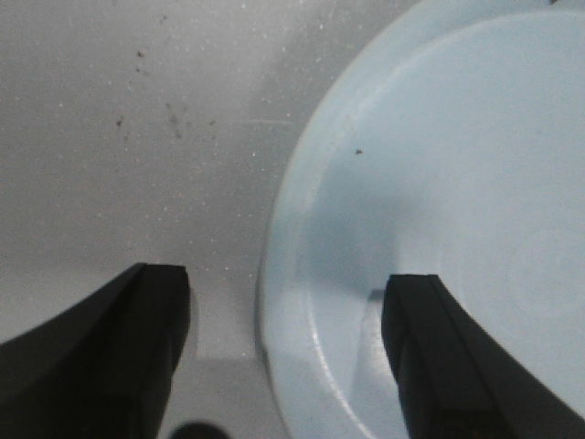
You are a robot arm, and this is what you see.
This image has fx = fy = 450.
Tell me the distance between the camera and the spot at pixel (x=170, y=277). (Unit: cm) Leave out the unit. 10.6
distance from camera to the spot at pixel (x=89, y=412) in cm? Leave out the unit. 7.0
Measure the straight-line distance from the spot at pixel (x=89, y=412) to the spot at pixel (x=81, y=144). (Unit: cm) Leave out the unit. 8.2
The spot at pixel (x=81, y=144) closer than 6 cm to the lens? No.
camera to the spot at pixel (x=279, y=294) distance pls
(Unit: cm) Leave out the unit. 13.1
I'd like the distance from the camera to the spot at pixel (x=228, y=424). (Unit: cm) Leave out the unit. 14.1
